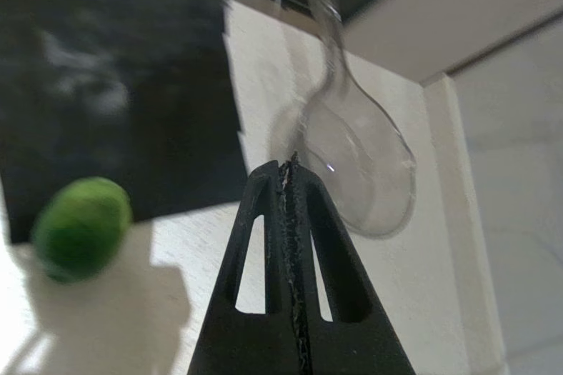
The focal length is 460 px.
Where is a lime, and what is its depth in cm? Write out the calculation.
Location: (82, 227)
Endpoints: (46, 274), (118, 185)
Size in the image = √((118 - 46)² + (274 - 185)²) = 114 px
Actual size ≈ 7.7 cm
Depth = focal length · actual size / size in the image = 460 · 7.7 / 114 = 31.1 cm
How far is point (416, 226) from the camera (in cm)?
59.5
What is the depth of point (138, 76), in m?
0.432
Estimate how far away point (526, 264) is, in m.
0.560
